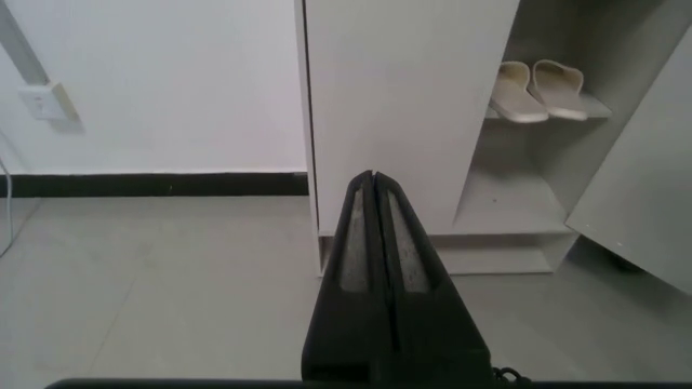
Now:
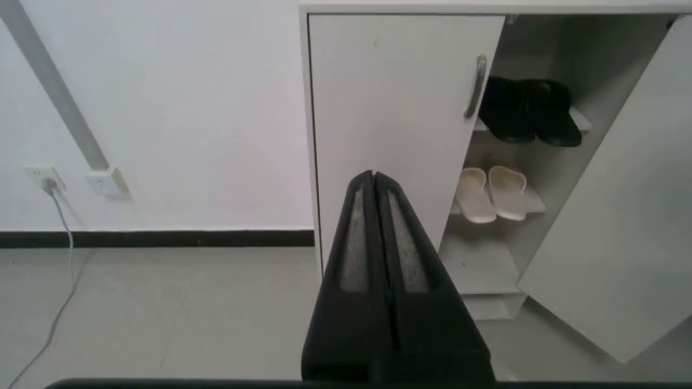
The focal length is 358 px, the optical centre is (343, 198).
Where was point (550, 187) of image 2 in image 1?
[619, 80]
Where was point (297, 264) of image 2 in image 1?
[287, 214]
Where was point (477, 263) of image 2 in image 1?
[511, 200]
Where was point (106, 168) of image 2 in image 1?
[45, 82]
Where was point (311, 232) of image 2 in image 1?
[304, 176]
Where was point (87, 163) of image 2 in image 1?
[19, 74]
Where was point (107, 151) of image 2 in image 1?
[44, 60]
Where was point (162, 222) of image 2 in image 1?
[122, 161]
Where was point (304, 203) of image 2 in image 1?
[295, 135]
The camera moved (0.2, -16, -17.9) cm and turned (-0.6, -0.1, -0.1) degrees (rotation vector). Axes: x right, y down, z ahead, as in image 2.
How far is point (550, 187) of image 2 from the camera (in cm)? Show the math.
Same point in image 1: (619, 80)
Lens distortion: small
Without the rotation = (619, 80) rotated by (0.6, 0.1, 0.1) degrees = (621, 76)
Disparity in y = 76 - 187 = -111 px
Pixels from centre = 76 - 198 = -122 px
Depth = (focal length * move down - pixels from centre * move ahead) / disparity = (358 * (-16) - (-122) * (-17.9)) / (-111) = (-5728 - 2183.8) / (-111) = -7911.8 / (-111) = 71.3 cm
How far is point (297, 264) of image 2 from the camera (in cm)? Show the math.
Same point in image 1: (287, 214)
Lens distortion: small
Without the rotation = (287, 214) rotated by (0.6, 0.1, 0.1) degrees = (288, 210)
Disparity in y = 210 - 264 = -54 px
Pixels from centre = 210 - 198 = 12 px
Depth = (focal length * move down - pixels from centre * move ahead) / disparity = (358 * (-16) - 12 * (-17.9)) / (-54) = (-5728 - (-214.8)) / (-54) = -5513.2 / (-54) = 102.1 cm
